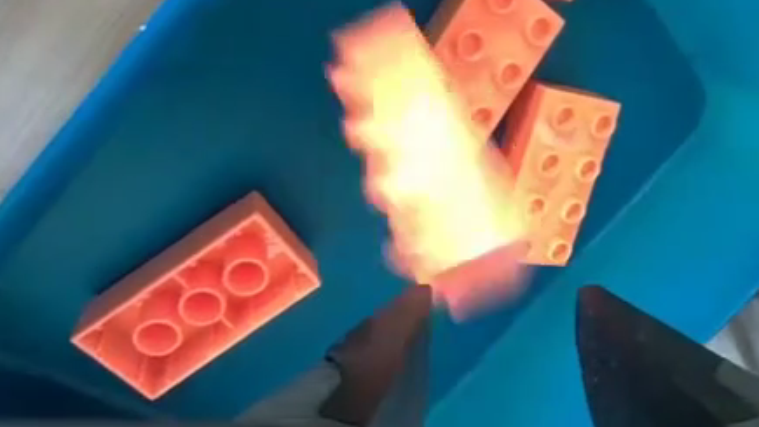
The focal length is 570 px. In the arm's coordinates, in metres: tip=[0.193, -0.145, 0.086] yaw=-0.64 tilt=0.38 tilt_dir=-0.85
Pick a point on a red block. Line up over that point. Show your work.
Red block: pixel (234, 274)
Going straight down, the gripper lands at: (384, 158)
Error right in the image ≈ -0.053 m
Error up in the image ≈ -0.023 m
Image right, in the arm's axes = (cos(yaw), sin(yaw)) = (cos(-0.64), sin(-0.64)) = (0.802, -0.597)
Image up, in the arm's axes = (-sin(yaw), cos(yaw)) = (0.597, 0.802)
Move = error right * image right + error up * image up = -0.053 * (0.802, -0.597) + (-0.023) * (0.597, 0.802) = (-0.056, 0.013) m
Target = tip + move = (0.193, -0.145) + (-0.056, 0.013) = (0.137, -0.132) m
Length of the move = sqrt((-0.056)^2 + 0.013^2) = 0.057 m
Lined up before moving (within 0.02 m)? 0.057 >= 0.02, so no
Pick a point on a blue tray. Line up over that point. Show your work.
Blue tray: pixel (704, 37)
Going straight down, the gripper lands at: (384, 158)
Error right in the image ≈ 0.121 m
Error up in the image ≈ 0.037 m
Image right, in the arm's axes = (cos(yaw), sin(yaw)) = (cos(-0.64), sin(-0.64)) = (0.802, -0.597)
Image up, in the arm's axes = (-sin(yaw), cos(yaw)) = (0.597, 0.802)
Move = error right * image right + error up * image up = 0.121 * (0.802, -0.597) + 0.037 * (0.597, 0.802) = (0.119, -0.043) m
Target = tip + move = (0.193, -0.145) + (0.119, -0.043) = (0.312, -0.188) m
Length of the move = sqrt(0.119^2 + (-0.043)^2) = 0.127 m
Lined up before moving (within 0.02 m)? 0.127 >= 0.02, so no
